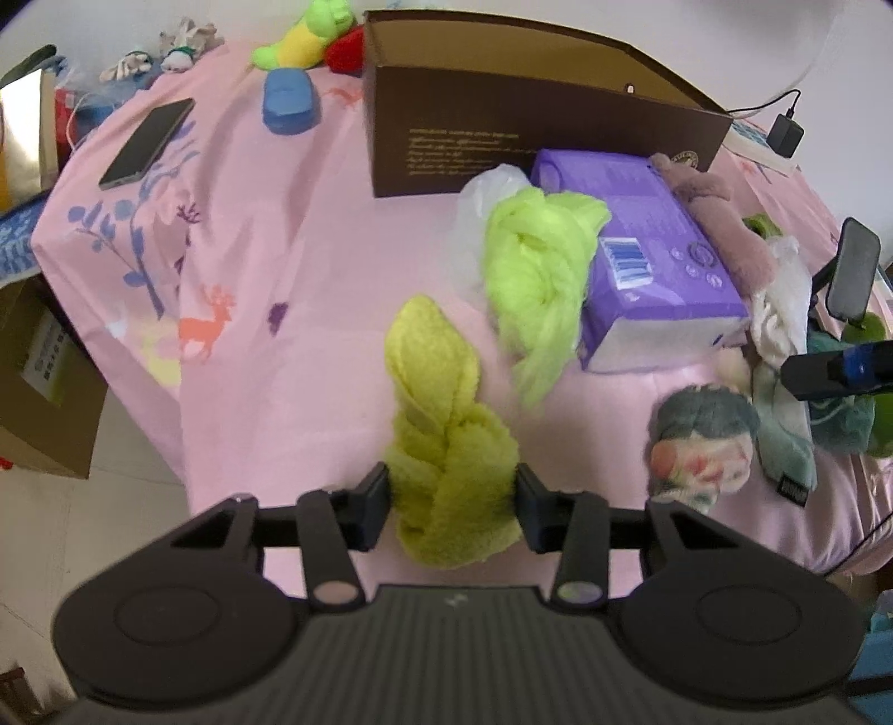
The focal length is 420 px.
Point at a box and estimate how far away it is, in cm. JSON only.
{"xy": [463, 94], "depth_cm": 21.8}
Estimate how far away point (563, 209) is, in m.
0.162
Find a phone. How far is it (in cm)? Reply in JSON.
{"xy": [144, 147], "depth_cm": 32.2}
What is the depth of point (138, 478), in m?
0.804
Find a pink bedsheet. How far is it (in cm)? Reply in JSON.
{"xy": [280, 406], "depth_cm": 20.1}
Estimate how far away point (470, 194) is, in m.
0.252
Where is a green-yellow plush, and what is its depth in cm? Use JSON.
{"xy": [451, 459], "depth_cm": 12.8}
